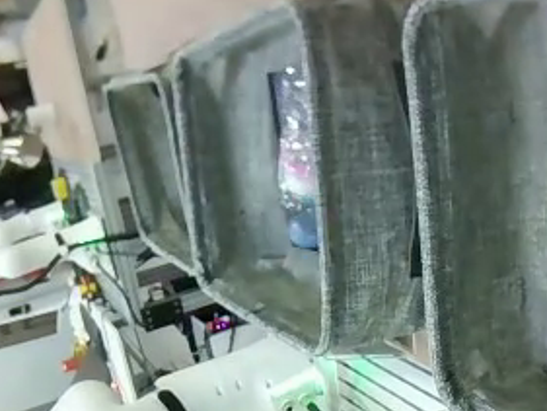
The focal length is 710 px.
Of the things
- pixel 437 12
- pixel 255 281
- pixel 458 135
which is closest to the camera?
pixel 437 12

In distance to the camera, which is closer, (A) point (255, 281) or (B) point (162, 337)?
(A) point (255, 281)

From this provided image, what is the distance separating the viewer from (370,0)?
1.397 ft

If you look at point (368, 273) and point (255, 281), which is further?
point (255, 281)

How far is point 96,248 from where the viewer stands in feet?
7.92

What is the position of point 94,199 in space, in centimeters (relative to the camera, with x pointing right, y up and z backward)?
(-63.9, 2.7, -248.4)

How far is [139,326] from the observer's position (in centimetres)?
249.2

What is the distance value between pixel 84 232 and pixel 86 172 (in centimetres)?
23.8

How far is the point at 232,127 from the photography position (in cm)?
67.3

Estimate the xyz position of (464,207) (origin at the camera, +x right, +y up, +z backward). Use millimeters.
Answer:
(99, 0, -358)

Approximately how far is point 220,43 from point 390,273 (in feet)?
0.83

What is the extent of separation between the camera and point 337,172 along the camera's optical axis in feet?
1.32

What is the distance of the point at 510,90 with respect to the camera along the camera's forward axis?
35.7 centimetres

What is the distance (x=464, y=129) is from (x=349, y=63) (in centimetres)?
8.5

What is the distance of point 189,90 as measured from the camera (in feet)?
2.15

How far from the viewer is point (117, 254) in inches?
95.57

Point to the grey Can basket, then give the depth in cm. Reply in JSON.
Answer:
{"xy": [466, 193], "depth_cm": 35.7}

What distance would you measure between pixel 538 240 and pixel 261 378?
2.291 ft
